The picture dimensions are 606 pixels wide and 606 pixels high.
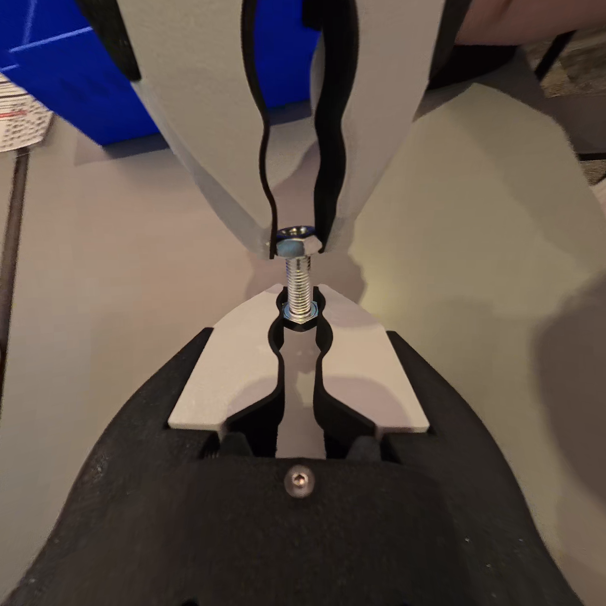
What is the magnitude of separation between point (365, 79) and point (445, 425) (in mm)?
87

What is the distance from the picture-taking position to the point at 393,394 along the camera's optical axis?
0.235 feet

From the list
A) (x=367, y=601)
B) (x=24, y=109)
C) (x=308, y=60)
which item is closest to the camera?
(x=367, y=601)

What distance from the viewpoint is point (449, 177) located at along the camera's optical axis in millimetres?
238

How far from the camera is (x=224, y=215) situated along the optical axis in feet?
0.250

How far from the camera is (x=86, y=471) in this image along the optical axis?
5.3 centimetres

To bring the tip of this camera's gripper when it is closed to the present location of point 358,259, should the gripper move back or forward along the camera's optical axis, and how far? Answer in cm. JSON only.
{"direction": "forward", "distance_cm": 9.0}

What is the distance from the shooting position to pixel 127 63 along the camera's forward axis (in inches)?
1.90

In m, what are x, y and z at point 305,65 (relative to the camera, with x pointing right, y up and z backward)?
(0.003, 0.226, -0.242)

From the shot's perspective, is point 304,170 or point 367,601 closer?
point 367,601

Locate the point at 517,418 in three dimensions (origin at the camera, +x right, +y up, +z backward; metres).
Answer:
(0.160, -0.086, -0.190)

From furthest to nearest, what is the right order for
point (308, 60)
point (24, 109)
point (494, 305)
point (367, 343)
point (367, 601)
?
point (24, 109) > point (308, 60) > point (494, 305) > point (367, 343) > point (367, 601)

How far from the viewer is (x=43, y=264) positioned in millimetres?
284

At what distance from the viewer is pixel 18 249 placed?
0.964 ft

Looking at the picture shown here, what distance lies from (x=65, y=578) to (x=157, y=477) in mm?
16

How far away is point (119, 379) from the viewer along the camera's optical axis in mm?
242

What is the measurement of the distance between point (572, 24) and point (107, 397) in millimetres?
513

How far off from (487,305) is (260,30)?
0.295 m

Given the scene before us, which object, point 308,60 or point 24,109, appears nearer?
point 308,60

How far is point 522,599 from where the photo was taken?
0.037 metres

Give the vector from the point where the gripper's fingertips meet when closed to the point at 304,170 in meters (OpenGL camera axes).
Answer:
(0.002, 0.129, -0.117)

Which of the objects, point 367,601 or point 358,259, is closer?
point 367,601

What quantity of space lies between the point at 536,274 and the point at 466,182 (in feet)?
0.329

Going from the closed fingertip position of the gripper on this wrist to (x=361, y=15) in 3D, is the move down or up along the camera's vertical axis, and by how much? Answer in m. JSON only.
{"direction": "up", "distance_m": 0.053}

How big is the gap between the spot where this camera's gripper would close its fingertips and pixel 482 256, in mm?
175

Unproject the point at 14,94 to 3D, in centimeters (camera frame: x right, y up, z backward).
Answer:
(-40.1, 29.0, -35.3)

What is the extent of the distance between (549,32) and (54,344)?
1.772ft
